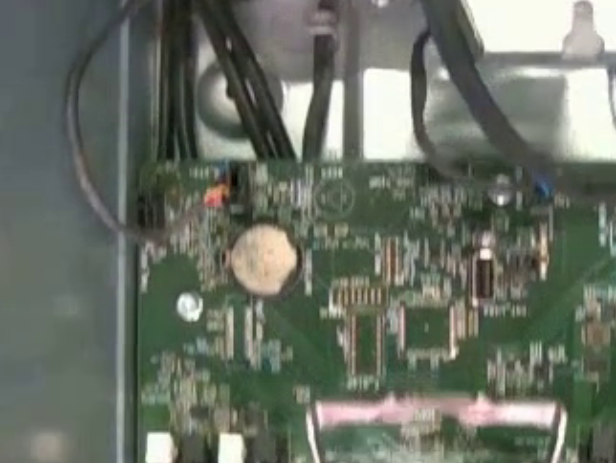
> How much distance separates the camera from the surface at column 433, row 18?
0.160 m
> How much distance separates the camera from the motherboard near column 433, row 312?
0.227 m
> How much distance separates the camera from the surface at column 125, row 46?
0.240 m
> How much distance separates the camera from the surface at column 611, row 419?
0.215 m
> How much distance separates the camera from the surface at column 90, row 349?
0.217 m
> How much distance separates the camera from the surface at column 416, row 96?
0.234 m
